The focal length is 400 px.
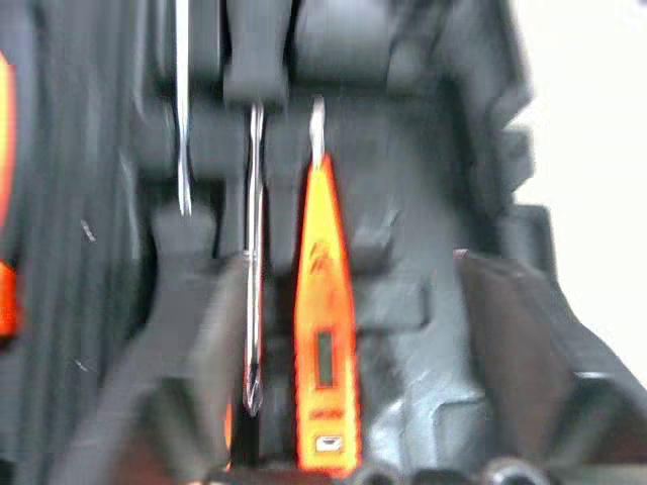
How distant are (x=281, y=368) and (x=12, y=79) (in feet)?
0.363

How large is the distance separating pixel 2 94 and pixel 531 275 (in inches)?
5.99

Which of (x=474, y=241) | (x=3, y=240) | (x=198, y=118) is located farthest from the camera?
(x=474, y=241)

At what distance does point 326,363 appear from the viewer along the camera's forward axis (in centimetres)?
11.5

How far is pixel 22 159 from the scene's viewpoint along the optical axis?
0.345 feet

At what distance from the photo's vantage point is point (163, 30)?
0.128 m

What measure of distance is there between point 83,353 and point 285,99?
0.092 meters

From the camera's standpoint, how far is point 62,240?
0.103 meters

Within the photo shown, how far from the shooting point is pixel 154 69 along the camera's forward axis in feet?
0.410

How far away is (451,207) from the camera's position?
14.6 cm

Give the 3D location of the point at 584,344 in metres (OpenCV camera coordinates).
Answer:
(0.047, 0.018, 0.071)

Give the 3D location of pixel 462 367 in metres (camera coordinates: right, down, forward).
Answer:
(0.047, 0.042, 0.135)

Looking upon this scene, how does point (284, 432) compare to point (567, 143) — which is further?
point (567, 143)

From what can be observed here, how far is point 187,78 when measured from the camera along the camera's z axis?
0.126 m

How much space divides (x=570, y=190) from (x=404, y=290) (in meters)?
0.087

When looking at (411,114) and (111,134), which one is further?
(411,114)

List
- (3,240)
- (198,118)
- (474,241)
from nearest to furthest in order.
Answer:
(3,240)
(198,118)
(474,241)

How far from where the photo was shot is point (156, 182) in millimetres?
118

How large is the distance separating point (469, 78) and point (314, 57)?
5.5 centimetres

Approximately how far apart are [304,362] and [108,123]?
3.48 inches

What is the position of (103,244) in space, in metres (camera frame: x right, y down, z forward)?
(-0.059, 0.000, 0.107)

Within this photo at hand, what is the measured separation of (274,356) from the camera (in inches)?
4.69

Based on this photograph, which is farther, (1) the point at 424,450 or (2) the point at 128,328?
(1) the point at 424,450
